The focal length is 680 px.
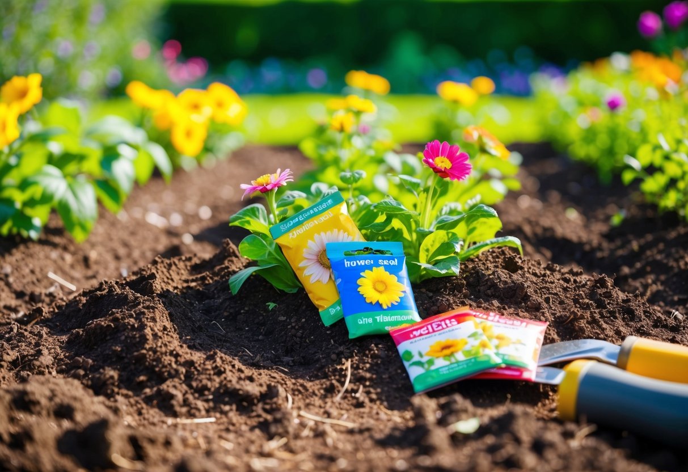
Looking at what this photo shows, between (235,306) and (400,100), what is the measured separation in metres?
6.16

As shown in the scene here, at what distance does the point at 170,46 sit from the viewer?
7719 millimetres

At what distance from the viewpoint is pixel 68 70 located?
6105 mm

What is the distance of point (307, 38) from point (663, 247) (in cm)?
758

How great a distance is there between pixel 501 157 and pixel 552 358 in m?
1.04

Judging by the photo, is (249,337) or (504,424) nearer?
(504,424)

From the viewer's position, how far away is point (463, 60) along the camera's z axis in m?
10.1

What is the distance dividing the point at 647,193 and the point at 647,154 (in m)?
0.59

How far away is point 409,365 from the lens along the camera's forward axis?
2256 mm

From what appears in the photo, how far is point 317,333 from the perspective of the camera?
2.57 m

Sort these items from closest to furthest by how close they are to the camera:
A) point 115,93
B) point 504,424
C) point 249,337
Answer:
point 504,424 < point 249,337 < point 115,93

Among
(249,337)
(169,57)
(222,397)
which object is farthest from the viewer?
(169,57)

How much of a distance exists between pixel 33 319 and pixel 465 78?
23.6ft

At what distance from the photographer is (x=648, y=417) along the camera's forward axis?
73.7 inches

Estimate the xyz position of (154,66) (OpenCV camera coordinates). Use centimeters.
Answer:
(-228, -205, 815)

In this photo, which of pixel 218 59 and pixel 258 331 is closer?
pixel 258 331

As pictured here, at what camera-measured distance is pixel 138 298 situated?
102 inches

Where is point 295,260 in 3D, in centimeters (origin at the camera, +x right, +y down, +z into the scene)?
(-19, 10, 264)

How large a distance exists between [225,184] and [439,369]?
11.5ft

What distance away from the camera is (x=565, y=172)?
5.55 m

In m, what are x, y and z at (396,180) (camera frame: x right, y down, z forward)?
(0.24, -0.26, 3.12)

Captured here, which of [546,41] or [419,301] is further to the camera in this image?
[546,41]

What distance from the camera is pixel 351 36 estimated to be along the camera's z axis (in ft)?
33.3
